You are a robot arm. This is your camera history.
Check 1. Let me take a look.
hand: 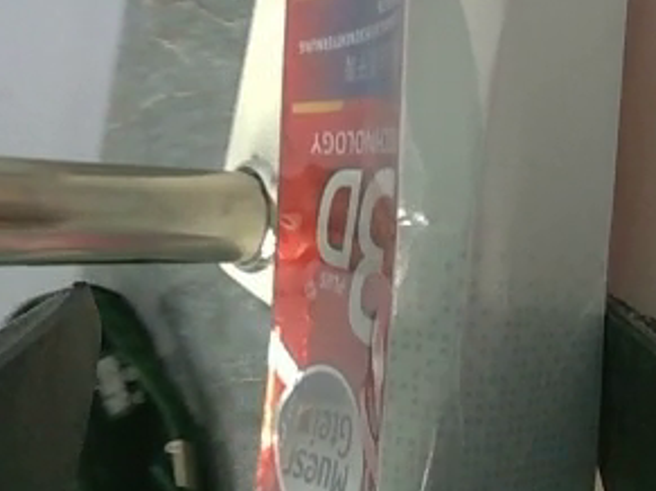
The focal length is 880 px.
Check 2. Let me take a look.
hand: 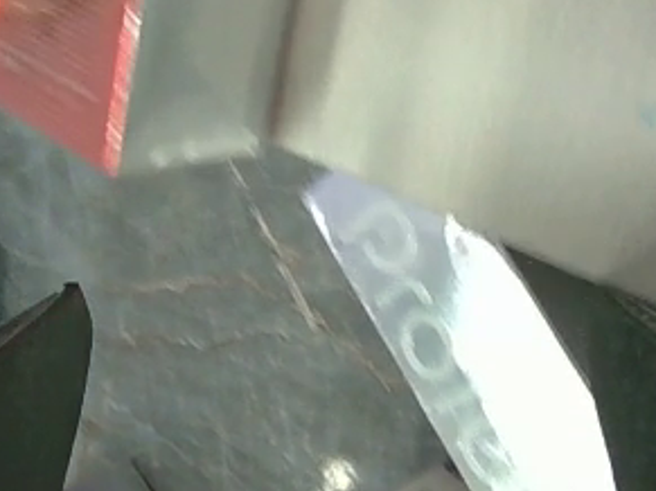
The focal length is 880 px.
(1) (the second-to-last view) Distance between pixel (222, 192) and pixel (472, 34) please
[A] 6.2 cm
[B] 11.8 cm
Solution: B
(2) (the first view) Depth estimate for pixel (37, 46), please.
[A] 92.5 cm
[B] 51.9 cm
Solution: B
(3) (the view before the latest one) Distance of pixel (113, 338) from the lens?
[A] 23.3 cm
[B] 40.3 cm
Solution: B
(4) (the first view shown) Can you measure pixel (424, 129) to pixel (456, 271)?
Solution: 2.0 cm
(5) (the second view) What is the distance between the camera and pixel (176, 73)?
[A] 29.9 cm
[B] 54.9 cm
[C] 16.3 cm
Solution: C
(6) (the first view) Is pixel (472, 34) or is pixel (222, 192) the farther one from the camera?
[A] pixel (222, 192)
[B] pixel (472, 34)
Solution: A
